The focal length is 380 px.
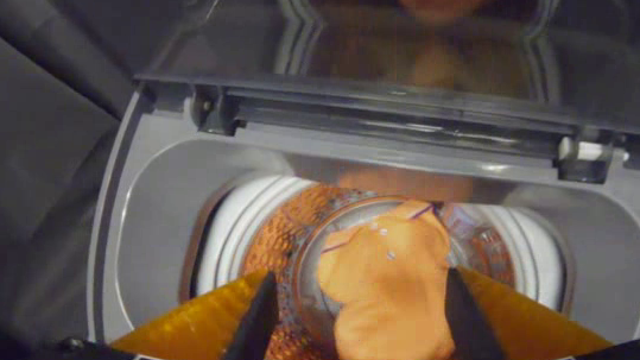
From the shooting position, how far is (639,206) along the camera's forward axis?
0.155 meters

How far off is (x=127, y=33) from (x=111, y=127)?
3.129ft

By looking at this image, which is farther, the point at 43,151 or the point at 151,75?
the point at 43,151

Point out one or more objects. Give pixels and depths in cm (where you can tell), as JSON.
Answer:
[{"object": "grey top-loading washing machine", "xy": [134, 216], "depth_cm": 25.0}, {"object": "crumpled orange cloth", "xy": [388, 289]}]

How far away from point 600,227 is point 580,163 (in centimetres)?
5.1

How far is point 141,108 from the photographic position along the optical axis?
0.798 ft

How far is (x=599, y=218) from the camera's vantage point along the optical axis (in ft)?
0.577

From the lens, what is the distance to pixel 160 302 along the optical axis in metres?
0.260

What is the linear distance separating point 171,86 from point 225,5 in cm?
9.9

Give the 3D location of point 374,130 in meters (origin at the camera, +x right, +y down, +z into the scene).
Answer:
(0.030, -0.032, 0.209)

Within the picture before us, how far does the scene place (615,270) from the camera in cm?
16.6

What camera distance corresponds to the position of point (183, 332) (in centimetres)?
10.8

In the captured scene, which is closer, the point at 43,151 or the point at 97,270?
the point at 97,270

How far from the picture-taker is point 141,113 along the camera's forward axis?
244 mm

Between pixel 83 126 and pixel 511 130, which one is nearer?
pixel 511 130

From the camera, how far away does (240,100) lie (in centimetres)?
22.8

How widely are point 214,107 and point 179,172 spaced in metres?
0.065

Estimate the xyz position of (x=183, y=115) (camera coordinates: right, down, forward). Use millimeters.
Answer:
(-91, -45, 238)
